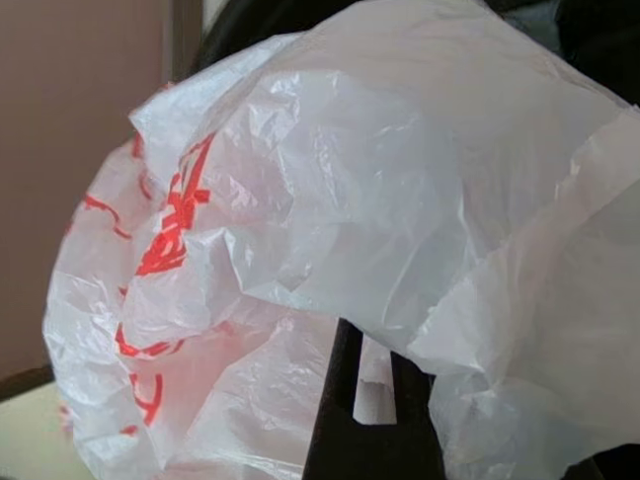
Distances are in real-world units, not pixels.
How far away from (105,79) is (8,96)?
0.295ft

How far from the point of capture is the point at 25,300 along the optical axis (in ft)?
2.162

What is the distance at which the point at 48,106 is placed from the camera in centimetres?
60.1

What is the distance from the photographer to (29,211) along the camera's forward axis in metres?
0.627

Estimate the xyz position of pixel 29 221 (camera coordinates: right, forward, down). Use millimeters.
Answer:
(-279, 631, -17)

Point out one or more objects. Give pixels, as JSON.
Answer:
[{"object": "bag", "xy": [417, 221]}]

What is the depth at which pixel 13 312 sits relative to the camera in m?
0.655

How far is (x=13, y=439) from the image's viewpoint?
3.308 feet

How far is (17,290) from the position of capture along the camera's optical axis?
64.8 cm

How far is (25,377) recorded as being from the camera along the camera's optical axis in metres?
0.682

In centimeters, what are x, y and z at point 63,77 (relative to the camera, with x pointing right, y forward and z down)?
(-23.4, 60.2, -14.9)

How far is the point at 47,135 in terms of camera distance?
0.611 meters
